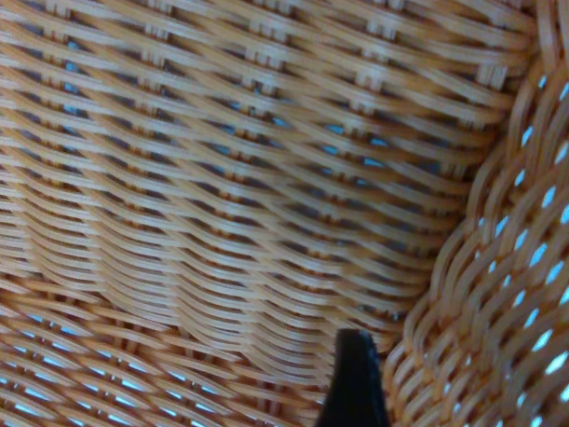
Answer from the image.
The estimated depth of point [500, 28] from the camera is 13.1 centimetres.
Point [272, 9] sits 13.8 centimetres from the camera.
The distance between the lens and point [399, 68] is 13.8 centimetres.
